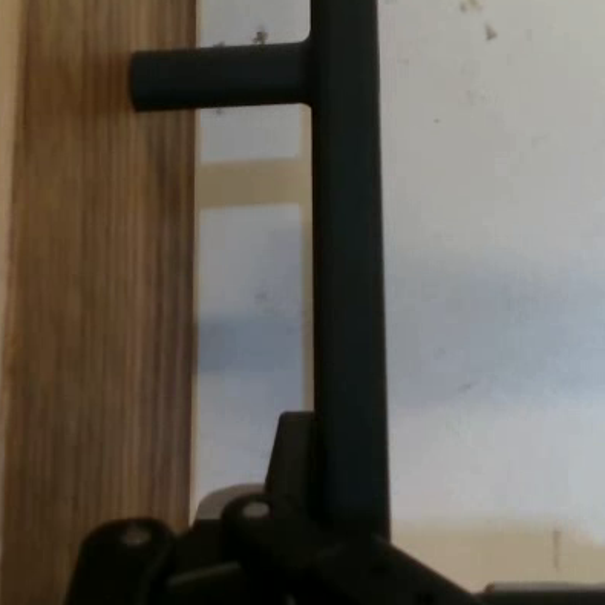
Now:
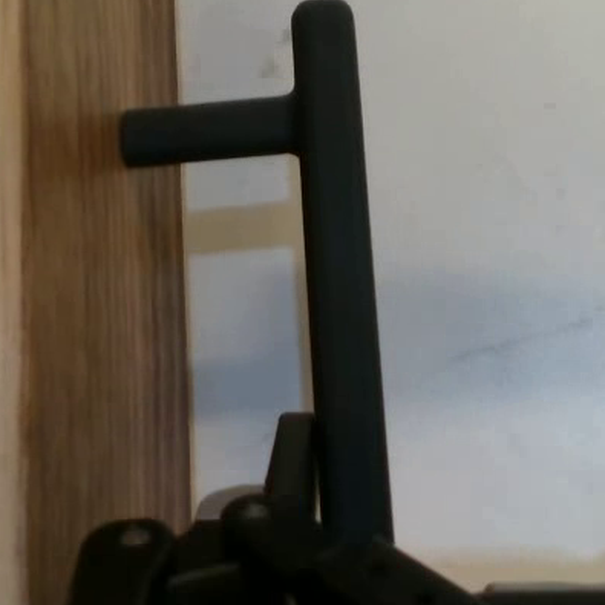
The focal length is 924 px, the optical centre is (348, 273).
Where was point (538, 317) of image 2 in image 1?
out of view
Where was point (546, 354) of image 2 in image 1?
out of view
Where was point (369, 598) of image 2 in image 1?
on the gripper
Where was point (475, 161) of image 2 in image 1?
out of view
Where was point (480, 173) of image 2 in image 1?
out of view
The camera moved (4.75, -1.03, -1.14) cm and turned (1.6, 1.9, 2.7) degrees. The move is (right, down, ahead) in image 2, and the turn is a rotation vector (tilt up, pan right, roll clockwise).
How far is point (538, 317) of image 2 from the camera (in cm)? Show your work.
In image 1: out of view, so can't triangulate
Depth ≈ 26.2 cm
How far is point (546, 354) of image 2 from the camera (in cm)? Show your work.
In image 1: out of view, so can't triangulate
Depth ≈ 25.9 cm
